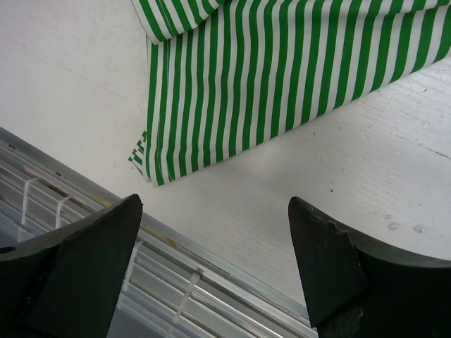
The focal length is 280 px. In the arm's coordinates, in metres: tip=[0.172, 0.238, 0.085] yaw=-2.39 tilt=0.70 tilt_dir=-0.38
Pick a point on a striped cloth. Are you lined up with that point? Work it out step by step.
Striped cloth: at (266, 66)
Spot straight below the gripper: (249, 172)
Offset right in the image ≈ 0.012 m
Offset up in the image ≈ 0.076 m
Image right, in the arm's axes = (cos(yaw), sin(yaw)) = (cos(-2.39), sin(-2.39)) = (-0.731, -0.683)
Image up, in the arm's axes = (-sin(yaw), cos(yaw)) = (0.683, -0.731)
Move = offset right × image right + offset up × image up = 0.012 × (-0.731, -0.683) + 0.076 × (0.683, -0.731) = (0.043, -0.064) m
Target = tip + move = (0.172, 0.238) + (0.043, -0.064) = (0.215, 0.174) m
Length of the move = √(0.043² + (-0.064)²) = 0.077 m
Lined up (within 0.02 m)? 0.077 ≥ 0.02, so no
